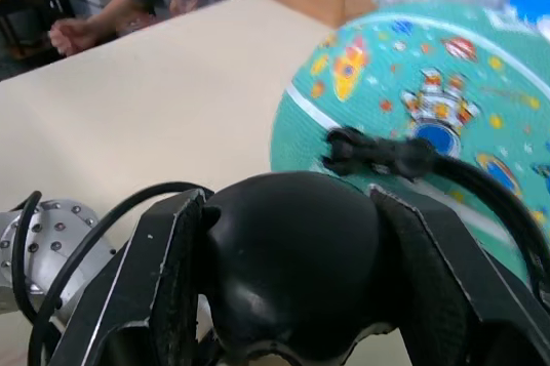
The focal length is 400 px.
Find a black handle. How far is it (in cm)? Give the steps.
Position in the image: (292, 271)
Opposite edges: (204, 273), (392, 273)
Size in the image = 392 − 204 = 188 px
Actual size ≈ 3.7 cm
Distance = focal length × actual size ÷ size in the image = 400 × 3.7 ÷ 188 = 7.9 cm
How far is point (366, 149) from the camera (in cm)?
16.0
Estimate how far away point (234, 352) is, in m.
0.074
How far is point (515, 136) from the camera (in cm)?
17.0
